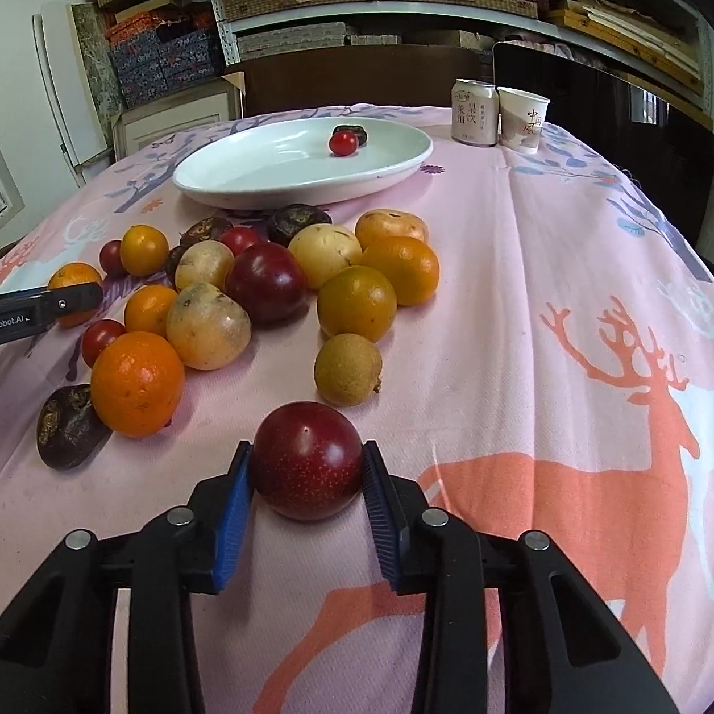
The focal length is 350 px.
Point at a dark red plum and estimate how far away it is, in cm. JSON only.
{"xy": [308, 460], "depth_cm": 9.9}
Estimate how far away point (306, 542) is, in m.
0.11
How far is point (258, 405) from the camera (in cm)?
15.1
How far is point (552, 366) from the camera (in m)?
0.14
